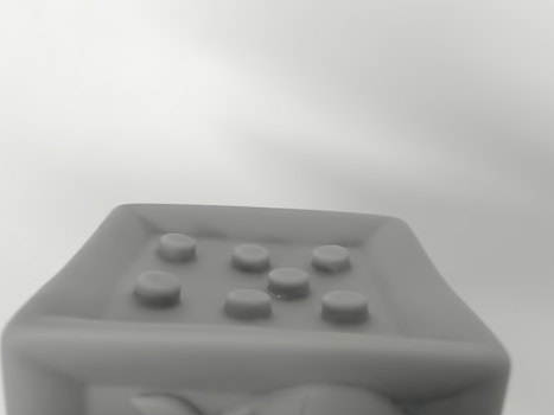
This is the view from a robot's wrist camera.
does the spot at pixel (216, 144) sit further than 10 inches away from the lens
no
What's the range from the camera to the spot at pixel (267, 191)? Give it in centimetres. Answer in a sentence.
The spot at pixel (267, 191) sits 22.0 centimetres from the camera.
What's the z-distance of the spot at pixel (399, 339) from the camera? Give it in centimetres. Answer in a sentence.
Relative to the camera, the spot at pixel (399, 339) sits at a depth of 7.1 centimetres.
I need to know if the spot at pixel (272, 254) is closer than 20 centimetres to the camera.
yes
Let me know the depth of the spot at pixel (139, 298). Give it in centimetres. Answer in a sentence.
The z-distance from the camera to the spot at pixel (139, 298) is 7.6 centimetres.
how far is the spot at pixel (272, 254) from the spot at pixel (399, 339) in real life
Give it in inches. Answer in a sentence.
The direct distance between the spot at pixel (399, 339) and the spot at pixel (272, 254) works out to 1.2 inches.
